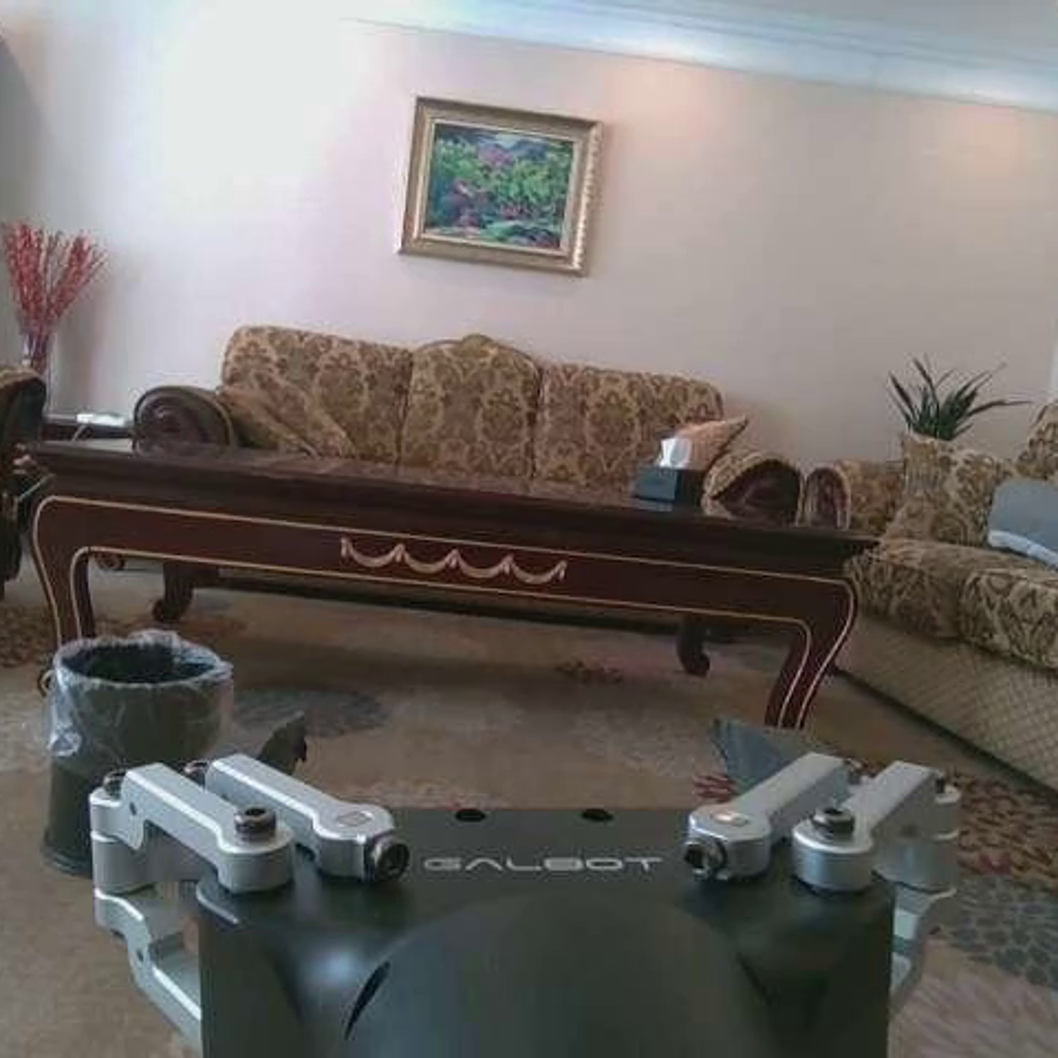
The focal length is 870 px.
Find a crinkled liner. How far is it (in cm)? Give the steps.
Pixel: (144, 695)
Endpoints: (49, 716), (232, 690)
Size in pixels = sqrt((232 - 49)**2 + (716 - 690)**2) = 185 px
Physical size ~ 22.9 cm
Distance from the camera = focal length * physical size / size in pixels = 870 * 22.9 / 185 = 107.7 cm
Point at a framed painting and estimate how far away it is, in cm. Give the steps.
Pixel: (503, 181)
Endpoints: (409, 174), (593, 198)
Size in pixels = sqrt((593 - 409)**2 + (198 - 174)**2) = 186 px
Physical size ~ 78.5 cm
Distance from the camera = focal length * physical size / size in pixels = 870 * 78.5 / 186 = 367.2 cm
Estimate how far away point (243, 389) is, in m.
2.983
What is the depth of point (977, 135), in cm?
370.8
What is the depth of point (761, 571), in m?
1.749
